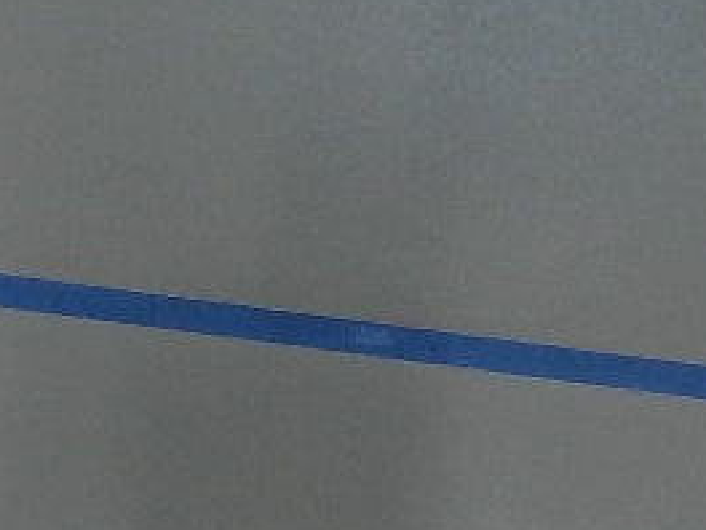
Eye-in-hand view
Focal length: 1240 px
As far as I can tell, pixel (x=204, y=365) is 38 centimeters from the camera.
The vector from pixel (x=250, y=277) to pixel (x=311, y=89) has a length of 6 centimeters.
The estimated depth of pixel (x=552, y=301) from the camera is 37 centimeters.
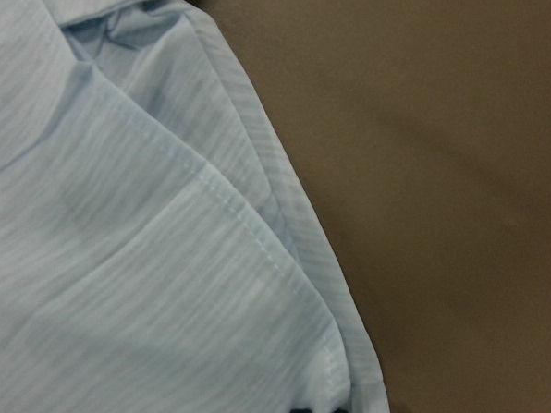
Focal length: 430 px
As far as I can tell, pixel (x=261, y=161) is 16 centimeters from the camera.
The vector from pixel (x=508, y=147) to pixel (x=226, y=186) has a length of 10 centimeters.
The estimated depth of pixel (x=411, y=154) from the camera is 15 centimeters.
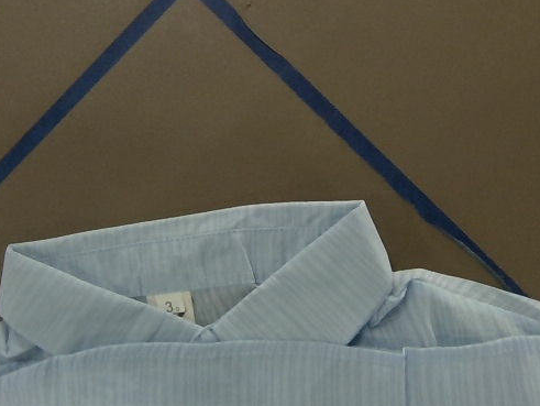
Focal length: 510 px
As far as I can tell, pixel (x=535, y=249) is 27 centimeters from the camera.
The vector from pixel (x=24, y=144) to pixel (x=531, y=335) has a length of 29 centimeters.
The estimated depth of pixel (x=378, y=217) from the camera is 28 centimeters.
